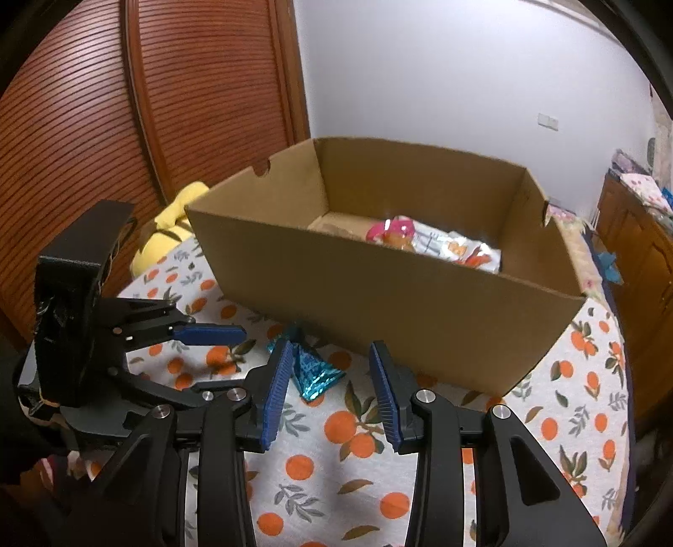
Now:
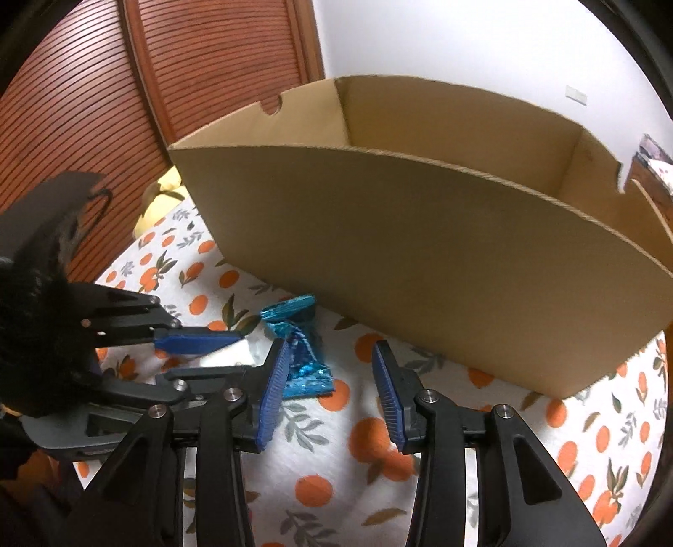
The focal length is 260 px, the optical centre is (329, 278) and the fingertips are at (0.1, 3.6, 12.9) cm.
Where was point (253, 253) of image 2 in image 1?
[250, 291]
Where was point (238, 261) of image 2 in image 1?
[236, 297]
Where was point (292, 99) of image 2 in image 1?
[278, 162]
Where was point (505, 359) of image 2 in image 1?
[448, 365]
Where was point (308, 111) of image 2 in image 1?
[292, 170]
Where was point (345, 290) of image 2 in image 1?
[319, 318]
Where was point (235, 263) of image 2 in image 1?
[233, 299]
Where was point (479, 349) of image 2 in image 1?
[426, 358]
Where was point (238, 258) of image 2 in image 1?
[236, 295]
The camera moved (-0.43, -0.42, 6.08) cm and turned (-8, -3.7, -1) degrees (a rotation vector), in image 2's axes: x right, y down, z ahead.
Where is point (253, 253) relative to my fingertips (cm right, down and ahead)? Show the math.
Match in image 1: (250, 291)
Lens distortion: small
With the camera's turn undone = (250, 291) rotated by (8, 3.7, 1) degrees = (268, 253)
Disparity in x = 268 - 253 = 15 px
Pixels from centre = 268 - 329 = -61 px
Depth = (focal length × move right - pixels from centre × move ahead) / disparity = (260 × (-0.43) - (-61) × 6.08) / 15 = (-111.8 - (-370.88)) / 15 = 259.08 / 15 = 17.3 cm
Right of the camera = (x - centre x) × depth / focal length = (253 - 329) × 17.3 / 260 = -5.1 cm
Down from the camera = (y - centre y) × depth / focal length = (253 - 278) × 17.3 / 260 = -1.7 cm
From the fingertips = (right, down, depth) - fingertips = (-5.1, -1.7, 17.3) - (0.1, 3.6, 12.9) = (-5.2, -5.3, 4.4) cm
Between the fingers? no
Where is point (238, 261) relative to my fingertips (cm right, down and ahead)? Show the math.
Match in image 1: (236, 297)
Lens distortion: too large to triangulate
Depth by eye ≈ 21.1 cm
Right of the camera ≈ -7.7 cm
Down from the camera ≈ -1.5 cm
From the fingertips = (right, down, depth) - fingertips = (-7.7, -1.5, 21.1) - (0.1, 3.6, 12.9) = (-7.8, -5.1, 8.2) cm
Between the fingers? no
